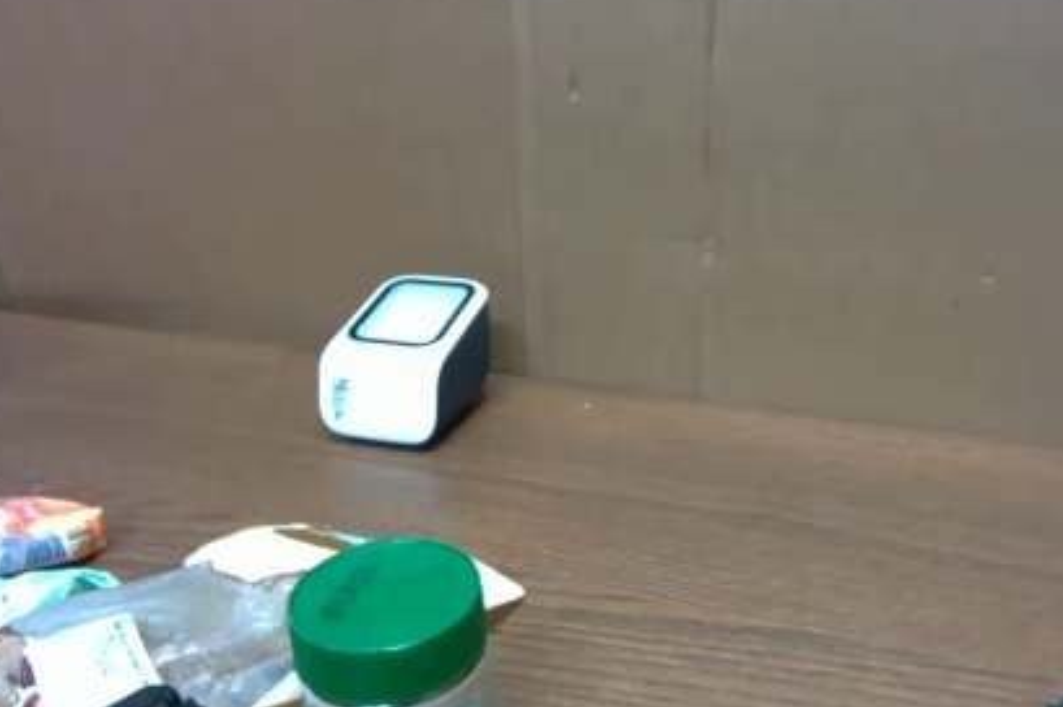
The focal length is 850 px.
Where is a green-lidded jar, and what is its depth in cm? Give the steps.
Position in the image: (383, 606)
Opposite edges: (305, 697), (487, 669)
Apparent size = √((487 − 305)² + (697 − 669)²) = 184 px
True size ≈ 6.0 cm
Depth = focal length × true size / apparent size = 850 × 6.0 / 184 = 27.7 cm
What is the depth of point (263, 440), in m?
0.594
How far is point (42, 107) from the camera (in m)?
0.777
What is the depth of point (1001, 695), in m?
0.366
